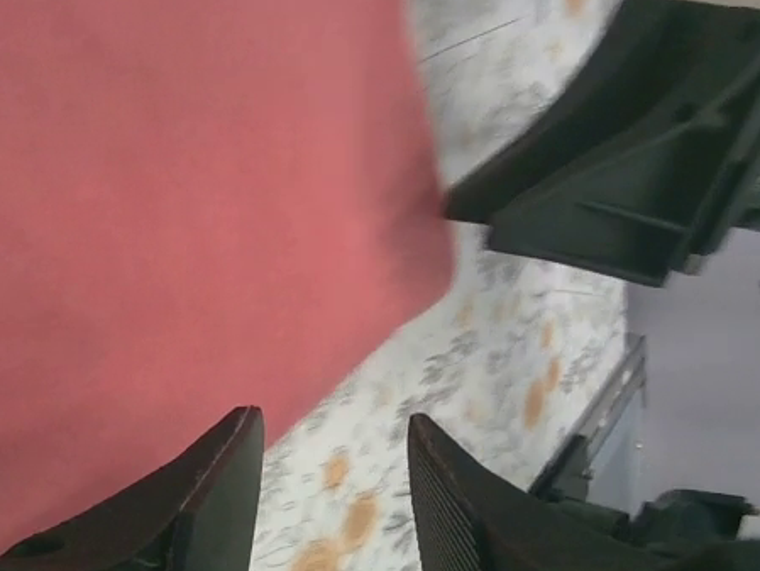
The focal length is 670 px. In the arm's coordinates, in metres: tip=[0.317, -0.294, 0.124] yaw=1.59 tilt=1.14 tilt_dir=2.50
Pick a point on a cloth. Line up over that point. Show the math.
Cloth: at (121, 168)
Going straight down, the gripper lands at: (121, 391)
Offset right in the image ≈ -0.003 m
Offset up in the image ≈ 0.064 m
Image right, in the arm's axes = (cos(yaw), sin(yaw)) = (cos(1.59), sin(1.59)) = (-0.019, 1.000)
Image up, in the arm's axes = (-sin(yaw), cos(yaw)) = (-1.000, -0.019)
Move = offset right × image right + offset up × image up = -0.003 × (-0.019, 1.000) + 0.064 × (-1.000, -0.019) = (-0.064, -0.004) m
Goal = tip + move = (0.317, -0.294) + (-0.064, -0.004) = (0.253, -0.298) m
Distance to move = √((-0.064)² + (-0.004)²) = 0.064 m
Already lined up (within 0.02 m)? 0.064 ≥ 0.02, so no
